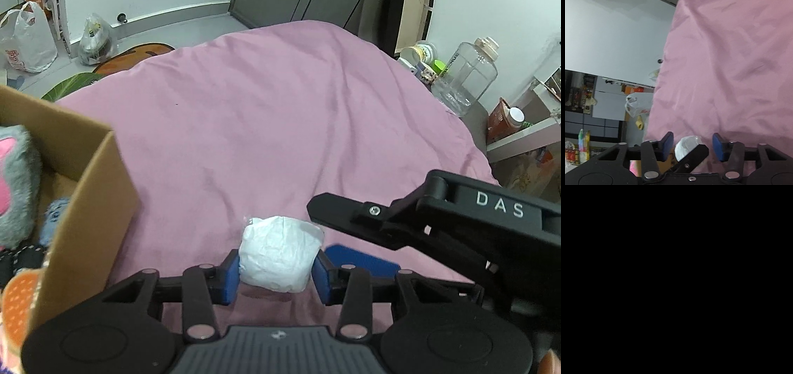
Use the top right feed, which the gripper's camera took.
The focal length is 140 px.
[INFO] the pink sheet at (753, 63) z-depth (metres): 0.16
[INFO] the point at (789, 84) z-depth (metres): 0.11
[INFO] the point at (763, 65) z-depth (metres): 0.14
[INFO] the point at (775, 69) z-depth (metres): 0.13
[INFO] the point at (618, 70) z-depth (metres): 1.17
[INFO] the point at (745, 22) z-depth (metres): 0.17
